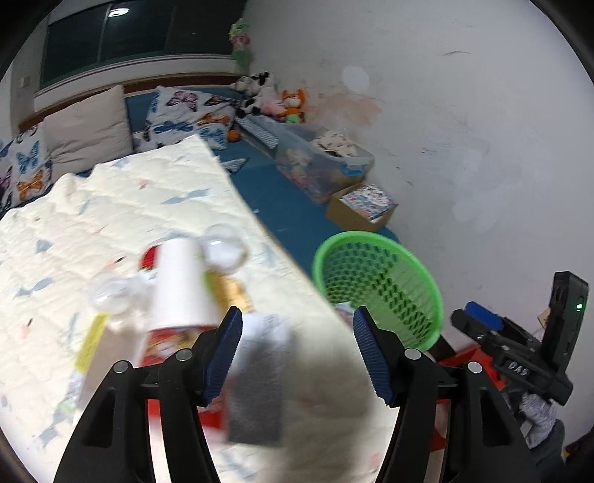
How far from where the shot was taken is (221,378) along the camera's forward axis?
7.6 centimetres

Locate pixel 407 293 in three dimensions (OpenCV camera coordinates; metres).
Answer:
(0.250, 0.090, 0.463)

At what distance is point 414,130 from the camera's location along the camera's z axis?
0.777 meters

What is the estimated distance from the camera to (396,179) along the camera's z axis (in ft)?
3.072

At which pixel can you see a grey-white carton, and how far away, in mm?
[256, 375], 144 mm

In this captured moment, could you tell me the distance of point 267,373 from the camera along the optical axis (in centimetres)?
14.7

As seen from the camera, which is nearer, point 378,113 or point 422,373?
point 422,373

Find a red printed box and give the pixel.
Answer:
(163, 346)

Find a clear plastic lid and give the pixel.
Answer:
(227, 247)

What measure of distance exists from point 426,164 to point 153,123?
4.960ft

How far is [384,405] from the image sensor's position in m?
0.200

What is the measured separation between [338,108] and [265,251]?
43.03 inches

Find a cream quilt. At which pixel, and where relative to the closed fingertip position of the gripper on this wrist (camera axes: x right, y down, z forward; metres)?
(111, 208), offset (-0.322, -0.113, 0.169)

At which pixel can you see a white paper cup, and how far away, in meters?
(182, 282), 0.176 meters

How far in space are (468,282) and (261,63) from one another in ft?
6.633

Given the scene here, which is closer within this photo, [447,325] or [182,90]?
[447,325]

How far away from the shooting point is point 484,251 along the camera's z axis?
0.691 metres

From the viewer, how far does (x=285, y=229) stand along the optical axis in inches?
33.19

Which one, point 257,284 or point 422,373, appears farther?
point 257,284

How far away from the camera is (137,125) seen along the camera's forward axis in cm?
102.8

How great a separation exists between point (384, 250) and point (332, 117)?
3.151 ft

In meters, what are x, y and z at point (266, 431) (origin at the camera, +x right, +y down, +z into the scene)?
(-0.019, 0.117, 0.116)
